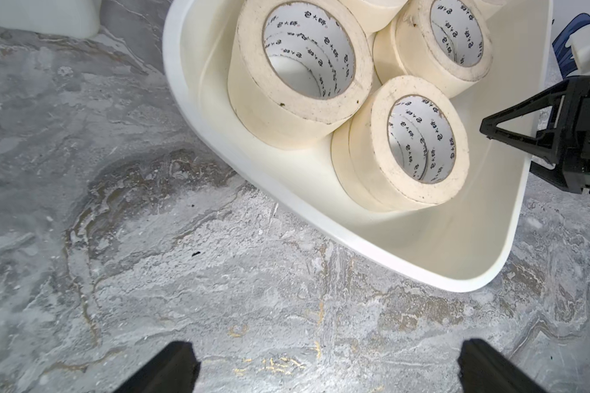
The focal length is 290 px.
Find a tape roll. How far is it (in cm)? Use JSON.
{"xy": [301, 55], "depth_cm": 26.8}
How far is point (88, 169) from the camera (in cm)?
22.0
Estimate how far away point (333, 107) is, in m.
0.22
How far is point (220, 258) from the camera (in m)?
0.24
